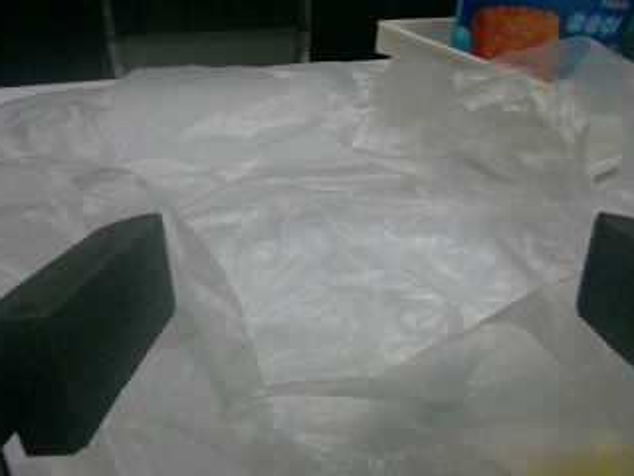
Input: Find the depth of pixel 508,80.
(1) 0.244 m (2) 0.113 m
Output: 1
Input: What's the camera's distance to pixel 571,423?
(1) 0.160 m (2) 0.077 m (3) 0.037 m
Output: 1
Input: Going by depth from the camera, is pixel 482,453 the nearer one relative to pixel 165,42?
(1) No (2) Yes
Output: 2
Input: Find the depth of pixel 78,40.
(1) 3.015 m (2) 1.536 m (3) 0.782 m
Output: 2
